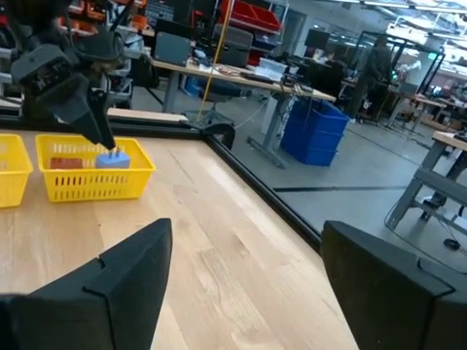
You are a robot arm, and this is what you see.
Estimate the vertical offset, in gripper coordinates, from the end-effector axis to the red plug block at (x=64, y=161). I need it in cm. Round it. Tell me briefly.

It's 9 centimetres down.

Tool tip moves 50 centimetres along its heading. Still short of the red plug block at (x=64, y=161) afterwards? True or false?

false

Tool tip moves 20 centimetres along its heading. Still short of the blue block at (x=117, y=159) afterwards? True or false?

true

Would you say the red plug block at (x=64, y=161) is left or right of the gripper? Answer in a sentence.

Horizontally, the red plug block at (x=64, y=161) is offset from the gripper to the left.

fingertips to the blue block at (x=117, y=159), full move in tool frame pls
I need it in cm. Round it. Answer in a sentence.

You'd move 16 centimetres to the left, 8 centimetres down and 35 centimetres forward.

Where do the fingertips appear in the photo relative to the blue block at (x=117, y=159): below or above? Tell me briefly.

The fingertips appear below the blue block at (x=117, y=159) in the photo.

